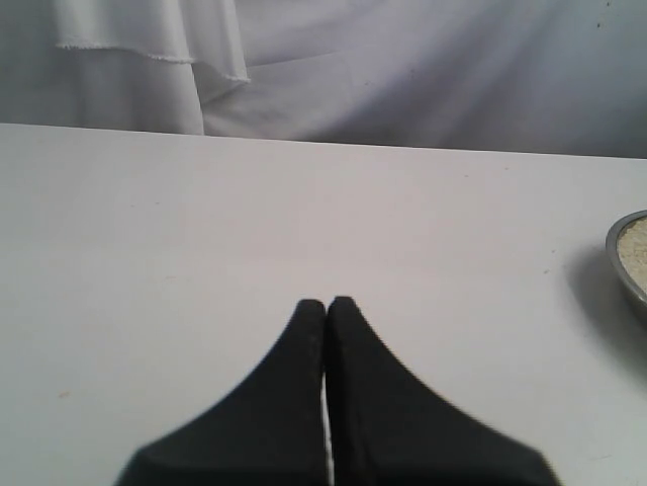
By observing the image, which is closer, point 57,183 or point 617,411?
point 617,411

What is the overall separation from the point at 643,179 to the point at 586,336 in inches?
12.18

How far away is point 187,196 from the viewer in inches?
20.92

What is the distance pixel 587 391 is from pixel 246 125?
61.4cm

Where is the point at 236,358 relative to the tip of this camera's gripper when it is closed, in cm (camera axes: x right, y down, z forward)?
(-6.2, 6.5, 23.0)

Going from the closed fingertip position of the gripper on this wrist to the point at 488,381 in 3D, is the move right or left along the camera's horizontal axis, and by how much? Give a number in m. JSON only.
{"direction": "right", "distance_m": 0.111}

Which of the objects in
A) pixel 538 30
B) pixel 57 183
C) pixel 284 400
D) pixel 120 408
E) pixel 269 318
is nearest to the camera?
pixel 284 400

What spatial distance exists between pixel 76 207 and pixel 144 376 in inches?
9.70

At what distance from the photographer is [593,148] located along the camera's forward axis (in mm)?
846

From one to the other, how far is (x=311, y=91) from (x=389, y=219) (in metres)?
0.354

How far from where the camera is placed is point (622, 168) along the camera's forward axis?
1.991 feet

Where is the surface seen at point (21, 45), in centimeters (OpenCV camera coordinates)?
(-44.3, -25.9, 74.2)

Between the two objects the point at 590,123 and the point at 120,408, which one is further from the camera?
the point at 590,123

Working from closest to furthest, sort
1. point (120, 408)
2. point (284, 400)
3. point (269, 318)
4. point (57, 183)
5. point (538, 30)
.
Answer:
point (284, 400)
point (120, 408)
point (269, 318)
point (57, 183)
point (538, 30)

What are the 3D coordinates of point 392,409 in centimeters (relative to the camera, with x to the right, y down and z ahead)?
(1.0, 2.6, 7.0)

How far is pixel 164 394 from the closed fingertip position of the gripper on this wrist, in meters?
0.245

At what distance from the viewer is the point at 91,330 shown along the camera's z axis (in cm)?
37.3

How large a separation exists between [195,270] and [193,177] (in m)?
0.168

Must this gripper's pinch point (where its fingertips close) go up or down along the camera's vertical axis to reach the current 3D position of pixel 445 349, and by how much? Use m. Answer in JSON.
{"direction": "down", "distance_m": 0.061}

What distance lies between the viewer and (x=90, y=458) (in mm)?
293

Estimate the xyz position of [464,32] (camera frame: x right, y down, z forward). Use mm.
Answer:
(214, -281, 752)

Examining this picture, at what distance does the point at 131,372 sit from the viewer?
1.120 ft

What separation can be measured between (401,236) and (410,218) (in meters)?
0.036

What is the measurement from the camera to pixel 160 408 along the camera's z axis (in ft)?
1.044

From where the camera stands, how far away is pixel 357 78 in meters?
0.782

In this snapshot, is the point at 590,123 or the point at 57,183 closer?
the point at 57,183

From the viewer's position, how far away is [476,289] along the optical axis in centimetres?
41.5
